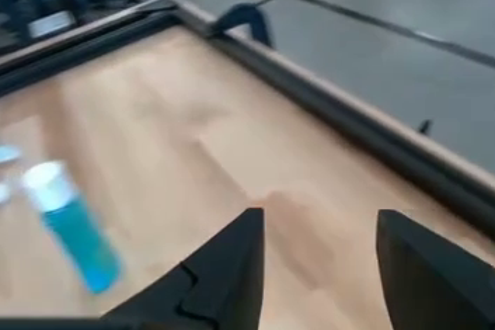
[INFO] the white cap seen at 48,187 lateral position vs fingertips (millimeters): left 141
[INFO] gripper advance to level with the white cap seen at 48,187 (millimeters): 137
